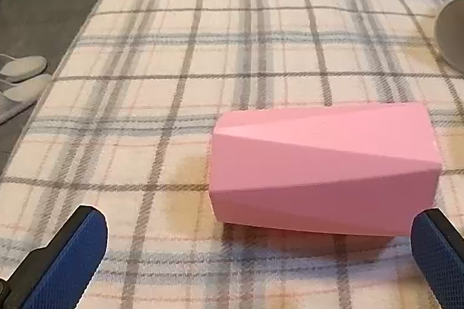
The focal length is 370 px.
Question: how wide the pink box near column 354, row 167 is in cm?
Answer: About 5.6 cm.

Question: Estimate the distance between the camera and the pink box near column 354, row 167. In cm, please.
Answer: About 14.4 cm.

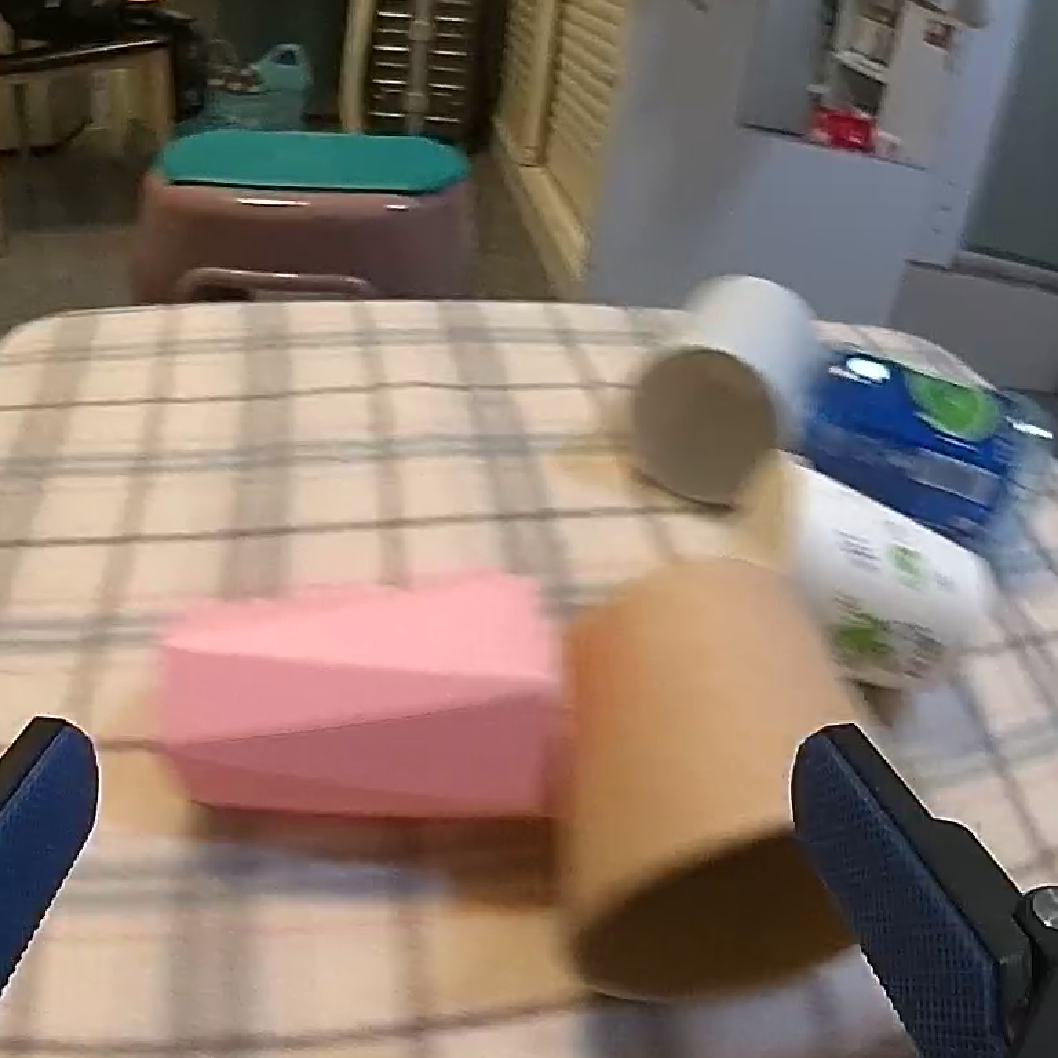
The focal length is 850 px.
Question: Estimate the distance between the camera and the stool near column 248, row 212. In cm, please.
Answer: About 73.0 cm.

